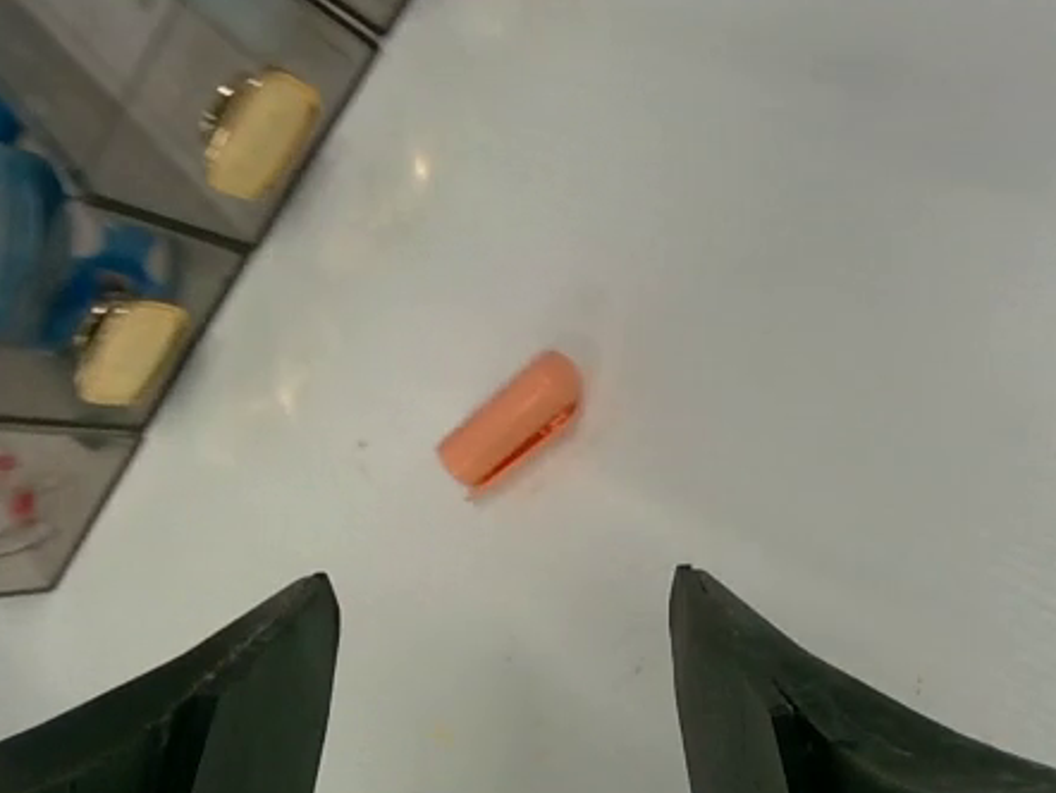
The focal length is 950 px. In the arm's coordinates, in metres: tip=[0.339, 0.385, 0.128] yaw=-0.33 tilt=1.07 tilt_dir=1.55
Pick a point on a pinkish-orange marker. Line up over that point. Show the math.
Pinkish-orange marker: pixel (533, 412)
Spot straight below the gripper: (711, 590)
Gap right in the image ≈ -0.038 m
Gap up in the image ≈ 0.045 m
Image right, in the arm's axes = (cos(yaw), sin(yaw)) = (cos(-0.33), sin(-0.33)) = (0.946, -0.324)
Image up, in the arm's axes = (-sin(yaw), cos(yaw)) = (0.324, 0.946)
Move = gap right · image right + gap up · image up = -0.038 · (0.946, -0.324) + 0.045 · (0.324, 0.946) = (-0.021, 0.055) m
Goal = tip + move = (0.339, 0.385) + (-0.021, 0.055) = (0.318, 0.440) m
Length of the move = √((-0.021)² + 0.055²) = 0.059 m
Lined up before the move (within 0.02 m)? 0.059 ≥ 0.02, so no
